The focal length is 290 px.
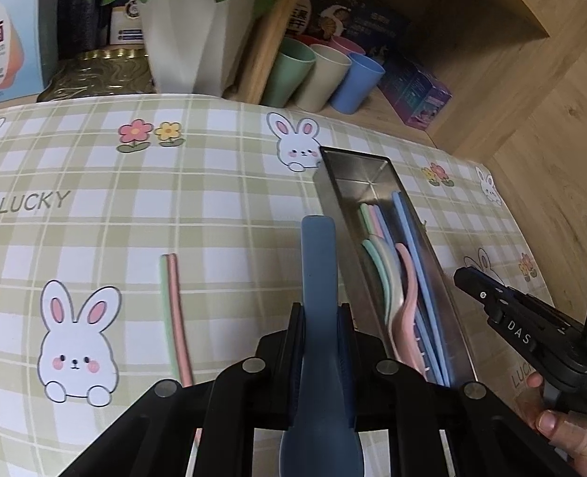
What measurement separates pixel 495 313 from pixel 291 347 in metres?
0.144

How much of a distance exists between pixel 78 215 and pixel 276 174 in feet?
0.684

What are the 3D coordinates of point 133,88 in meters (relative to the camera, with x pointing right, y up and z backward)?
(-0.250, 0.225, -0.349)

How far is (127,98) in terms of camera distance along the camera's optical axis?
296 mm

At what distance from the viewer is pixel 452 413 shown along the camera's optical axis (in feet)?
0.189

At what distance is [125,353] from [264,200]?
188mm

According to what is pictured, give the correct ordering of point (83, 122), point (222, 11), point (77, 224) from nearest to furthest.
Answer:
point (77, 224), point (222, 11), point (83, 122)

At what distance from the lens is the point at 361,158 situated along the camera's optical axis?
1.034 feet

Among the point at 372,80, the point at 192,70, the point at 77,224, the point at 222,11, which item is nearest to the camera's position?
the point at 77,224

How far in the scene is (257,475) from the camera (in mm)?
149

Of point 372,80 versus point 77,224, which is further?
point 372,80

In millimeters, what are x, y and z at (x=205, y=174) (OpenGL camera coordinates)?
(-89, 63, -276)

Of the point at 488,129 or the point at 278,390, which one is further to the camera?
the point at 488,129

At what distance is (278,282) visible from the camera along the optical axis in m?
0.240

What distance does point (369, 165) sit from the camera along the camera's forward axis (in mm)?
325

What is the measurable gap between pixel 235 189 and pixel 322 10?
0.403 meters

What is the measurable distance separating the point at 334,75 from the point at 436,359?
0.409m

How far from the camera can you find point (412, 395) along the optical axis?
0.063m

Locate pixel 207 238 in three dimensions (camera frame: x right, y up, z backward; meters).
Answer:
(-0.074, 0.000, -0.240)

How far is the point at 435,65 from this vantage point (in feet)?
1.706

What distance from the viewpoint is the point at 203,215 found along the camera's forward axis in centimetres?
25.1

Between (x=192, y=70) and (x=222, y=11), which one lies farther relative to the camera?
(x=192, y=70)

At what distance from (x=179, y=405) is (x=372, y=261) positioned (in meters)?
0.243
